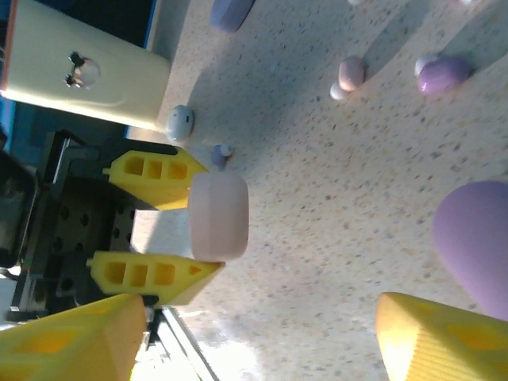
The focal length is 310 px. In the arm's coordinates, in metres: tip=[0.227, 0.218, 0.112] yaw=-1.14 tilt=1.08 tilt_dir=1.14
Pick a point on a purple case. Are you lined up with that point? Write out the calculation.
Purple case: at (476, 246)
Where the gripper would land if lowered vertically: (418, 296)
Gap right in the image ≈ 0.037 m
Gap up in the image ≈ 0.020 m
Image right, in the arm's axes = (cos(yaw), sin(yaw)) = (cos(-1.14), sin(-1.14)) = (0.418, -0.909)
Image up, in the arm's axes = (-sin(yaw), cos(yaw)) = (0.909, 0.418)
Move = gap right × image right + gap up × image up = 0.037 × (0.418, -0.909) + 0.020 × (0.909, 0.418) = (0.034, -0.025) m
Target = tip + move = (0.227, 0.218) + (0.034, -0.025) = (0.261, 0.193) m
Length of the move = √(0.034² + (-0.025)²) = 0.042 m
Lined up (within 0.02 m)? 0.042 ≥ 0.02, so no
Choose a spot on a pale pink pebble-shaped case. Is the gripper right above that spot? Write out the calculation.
Pale pink pebble-shaped case: at (218, 216)
Where the gripper would land if lowered vertically: (418, 296)
Gap right in the image ≈ -0.041 m
Gap up in the image ≈ 0.036 m
Image right, in the arm's axes = (cos(yaw), sin(yaw)) = (cos(-1.14), sin(-1.14)) = (0.418, -0.909)
Image up, in the arm's axes = (-sin(yaw), cos(yaw)) = (0.909, 0.418)
Move = gap right × image right + gap up × image up = -0.041 × (0.418, -0.909) + 0.036 × (0.909, 0.418) = (0.016, 0.052) m
Target = tip + move = (0.227, 0.218) + (0.016, 0.052) = (0.243, 0.270) m
Length of the move = √(0.016² + 0.052²) = 0.054 m
Lined up (within 0.02 m)? 0.054 ≥ 0.02, so no
